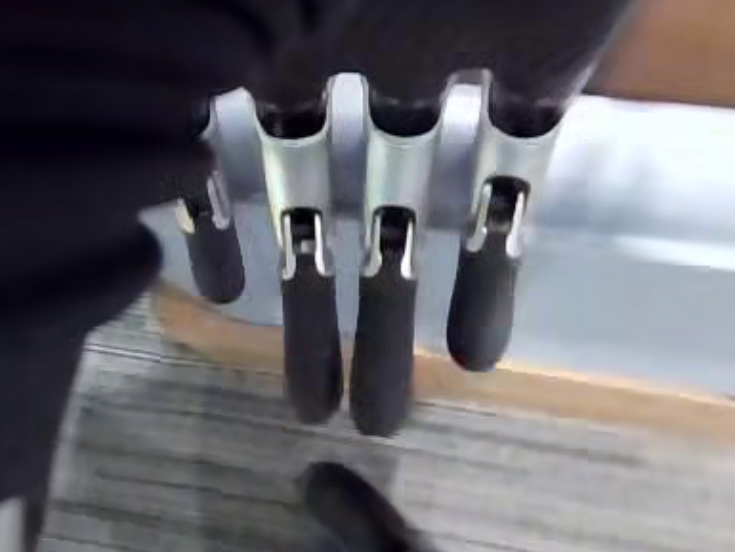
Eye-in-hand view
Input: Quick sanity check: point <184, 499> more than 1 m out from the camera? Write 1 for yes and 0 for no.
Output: 0
